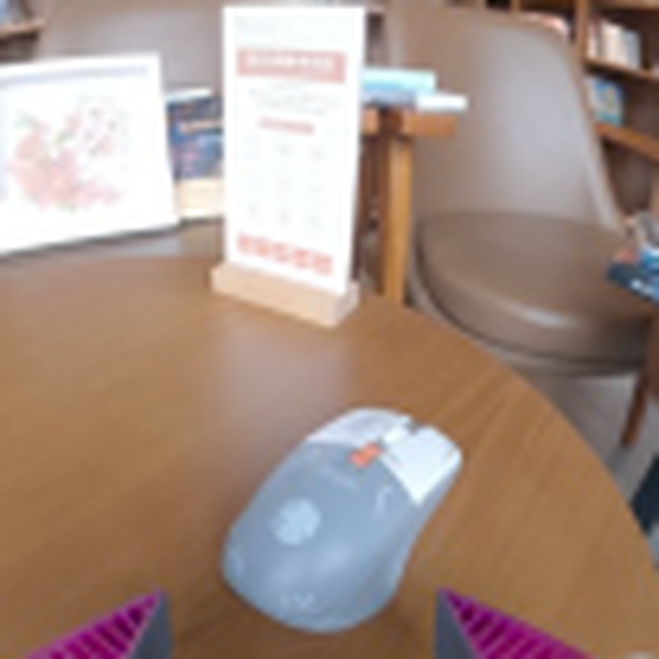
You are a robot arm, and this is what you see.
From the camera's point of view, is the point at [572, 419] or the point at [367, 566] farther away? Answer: It would be the point at [572, 419].
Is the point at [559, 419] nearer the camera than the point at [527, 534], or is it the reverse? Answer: the point at [527, 534]
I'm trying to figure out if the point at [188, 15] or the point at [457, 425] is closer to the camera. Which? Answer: That would be the point at [457, 425].
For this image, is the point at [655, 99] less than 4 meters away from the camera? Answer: yes
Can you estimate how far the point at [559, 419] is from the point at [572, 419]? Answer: Looks like 1.014 meters.
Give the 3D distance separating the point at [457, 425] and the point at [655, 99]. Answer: Roughly 2.752 meters in a straight line.
